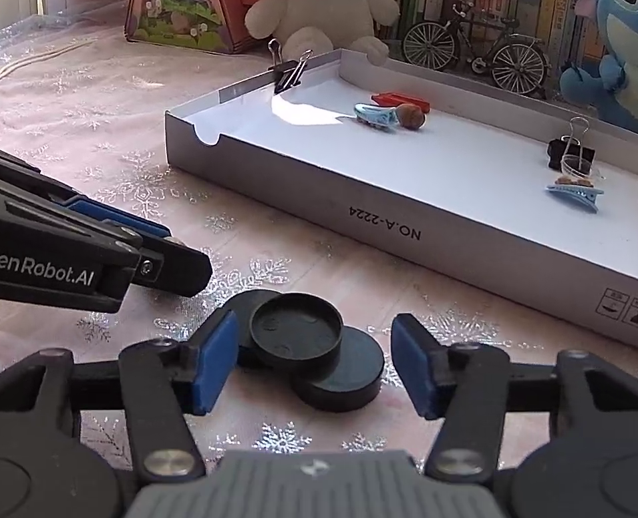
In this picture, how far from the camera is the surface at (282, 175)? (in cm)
25.2 centimeters
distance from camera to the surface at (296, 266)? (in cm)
23.1 centimeters
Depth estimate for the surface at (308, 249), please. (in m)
0.242 meters
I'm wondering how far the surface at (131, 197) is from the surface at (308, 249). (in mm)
108 millimeters
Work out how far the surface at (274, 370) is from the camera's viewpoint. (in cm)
17.6 centimeters
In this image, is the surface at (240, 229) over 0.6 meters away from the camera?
No
